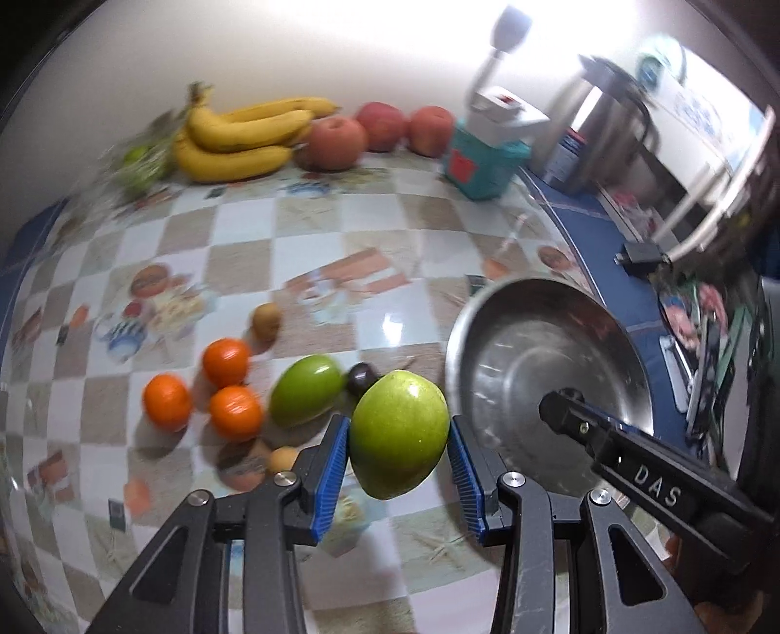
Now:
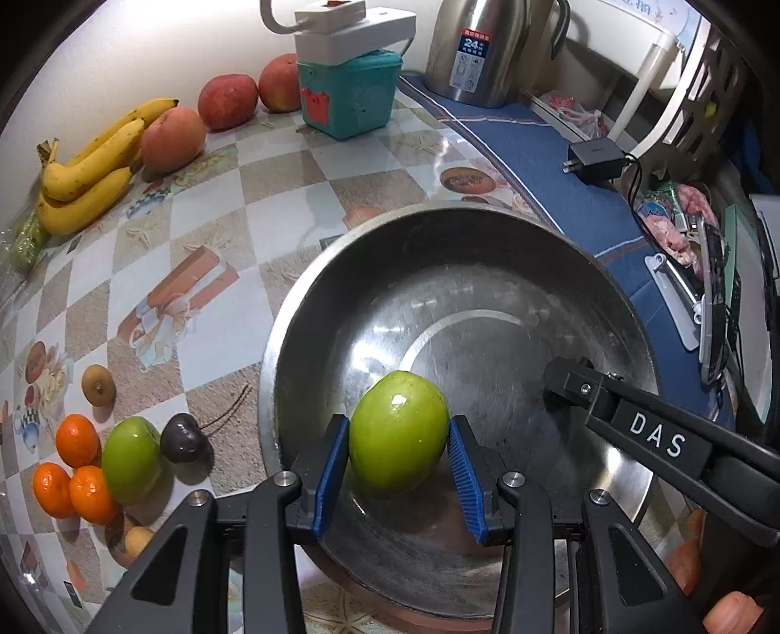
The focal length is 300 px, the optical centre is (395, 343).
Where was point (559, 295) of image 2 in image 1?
[600, 350]
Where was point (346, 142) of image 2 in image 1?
[476, 203]
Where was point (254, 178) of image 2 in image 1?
[412, 209]
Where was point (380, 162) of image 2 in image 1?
[500, 228]
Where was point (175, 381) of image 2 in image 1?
[349, 339]
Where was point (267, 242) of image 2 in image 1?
[429, 264]
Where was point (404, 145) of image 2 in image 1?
[515, 218]
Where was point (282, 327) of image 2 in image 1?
[463, 324]
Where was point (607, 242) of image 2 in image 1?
[635, 320]
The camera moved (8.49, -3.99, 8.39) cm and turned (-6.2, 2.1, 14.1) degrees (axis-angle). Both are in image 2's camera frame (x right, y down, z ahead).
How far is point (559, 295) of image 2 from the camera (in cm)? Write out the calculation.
Match in image 1: (600, 350)
Lens distortion: too large to triangulate
Depth by eye ≈ 18.7 cm
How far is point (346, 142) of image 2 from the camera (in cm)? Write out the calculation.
Match in image 1: (476, 203)
Lens distortion: too large to triangulate
Depth by eye ≈ 23.4 cm
